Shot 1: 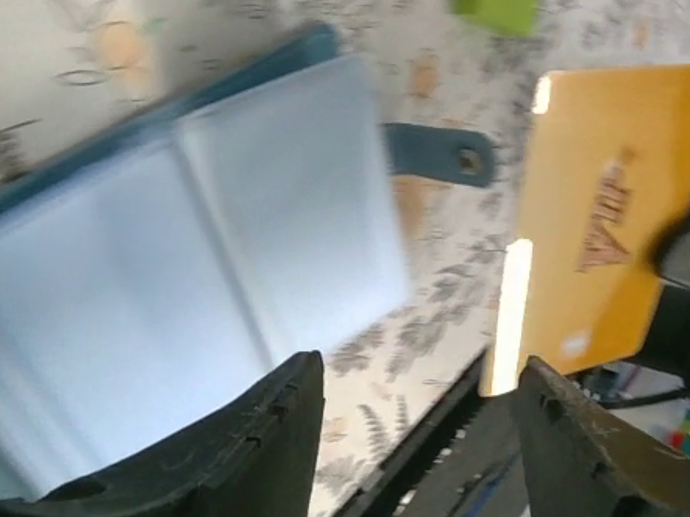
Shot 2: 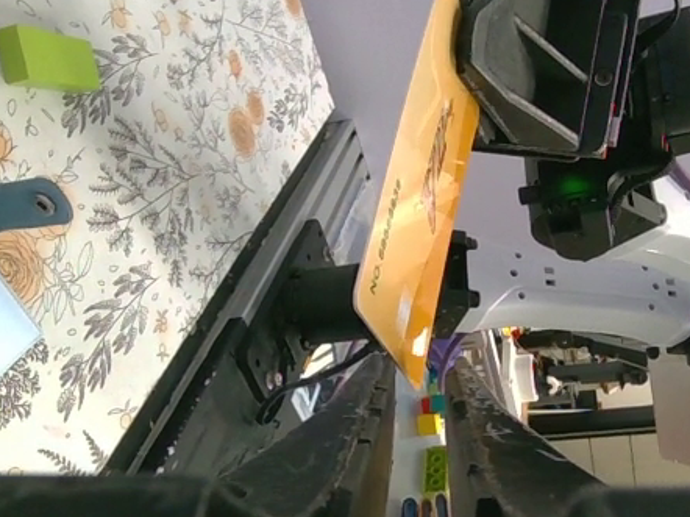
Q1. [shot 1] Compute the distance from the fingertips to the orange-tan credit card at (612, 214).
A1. 2.3 in, roughly.

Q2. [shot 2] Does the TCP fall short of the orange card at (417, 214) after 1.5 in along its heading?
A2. No

